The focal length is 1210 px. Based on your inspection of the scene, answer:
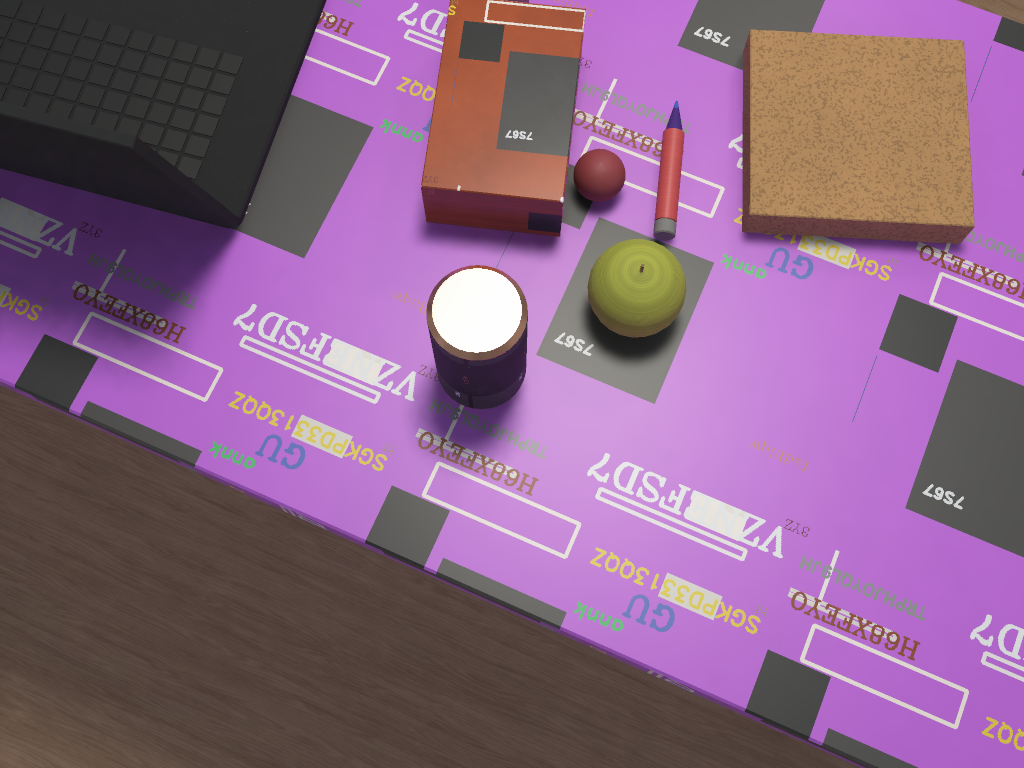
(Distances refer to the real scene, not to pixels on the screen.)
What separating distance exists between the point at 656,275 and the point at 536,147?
132 mm

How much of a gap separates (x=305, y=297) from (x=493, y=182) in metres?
0.169

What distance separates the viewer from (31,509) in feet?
6.006

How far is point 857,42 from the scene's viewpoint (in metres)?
0.945

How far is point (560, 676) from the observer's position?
1757 millimetres

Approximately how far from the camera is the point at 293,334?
90.9 centimetres

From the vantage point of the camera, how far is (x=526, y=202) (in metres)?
0.881

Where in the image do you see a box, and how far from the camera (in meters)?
(856, 137), 0.920 meters

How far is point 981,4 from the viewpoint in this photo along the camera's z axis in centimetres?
208.9

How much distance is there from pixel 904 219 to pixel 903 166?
0.143ft

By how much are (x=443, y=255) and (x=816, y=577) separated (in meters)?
0.363

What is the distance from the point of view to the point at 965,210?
2.960 ft

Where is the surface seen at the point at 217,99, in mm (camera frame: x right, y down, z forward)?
(-231, -224, 953)

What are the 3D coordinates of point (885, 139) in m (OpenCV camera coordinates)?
(0.283, -0.185, 0.920)

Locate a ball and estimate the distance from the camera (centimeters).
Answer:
(599, 175), 90.6 centimeters

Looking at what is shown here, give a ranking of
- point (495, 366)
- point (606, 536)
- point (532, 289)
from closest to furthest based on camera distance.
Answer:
point (495, 366), point (606, 536), point (532, 289)

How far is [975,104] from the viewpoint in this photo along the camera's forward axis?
0.965 m

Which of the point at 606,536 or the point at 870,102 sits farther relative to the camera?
the point at 870,102

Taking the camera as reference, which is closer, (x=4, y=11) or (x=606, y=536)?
(x=606, y=536)
